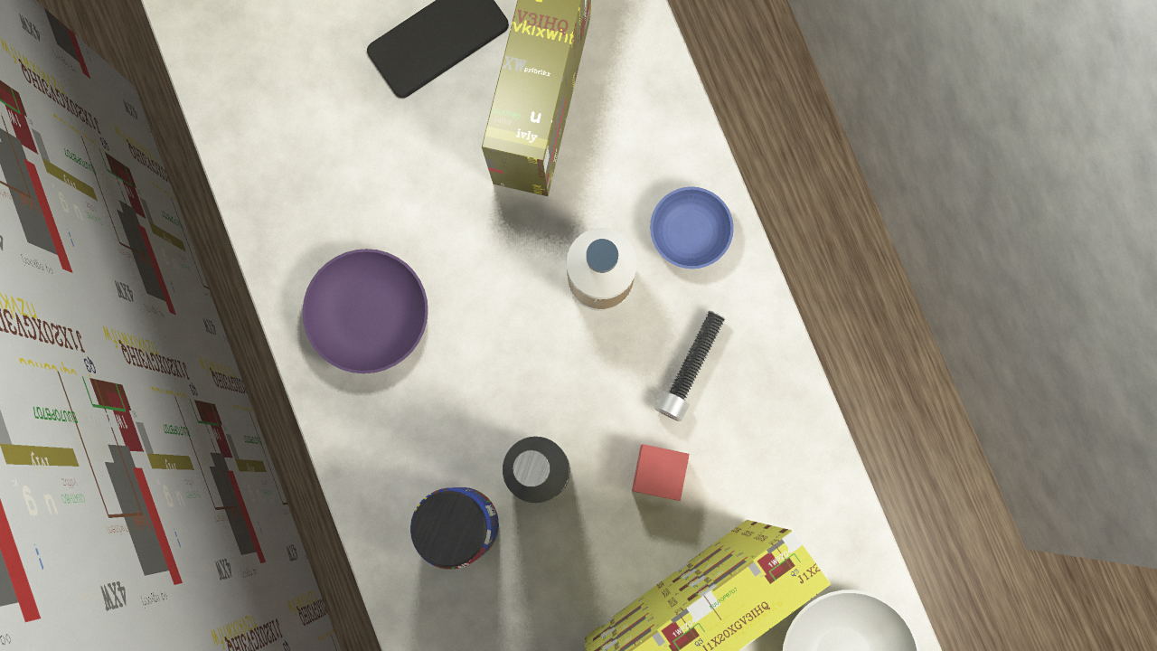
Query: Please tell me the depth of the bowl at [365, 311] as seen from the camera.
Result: It's about 4.3 ft away.
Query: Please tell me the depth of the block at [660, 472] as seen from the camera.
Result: It's about 4.1 ft away.
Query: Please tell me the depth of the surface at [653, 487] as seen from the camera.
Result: It's about 4.1 ft away.
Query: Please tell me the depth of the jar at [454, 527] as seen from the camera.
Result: It's about 3.8 ft away.
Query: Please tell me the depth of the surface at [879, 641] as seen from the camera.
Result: It's about 4.2 ft away.
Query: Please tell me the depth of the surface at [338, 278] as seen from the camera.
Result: It's about 4.3 ft away.
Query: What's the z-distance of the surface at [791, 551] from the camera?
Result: 3.3 ft or so.
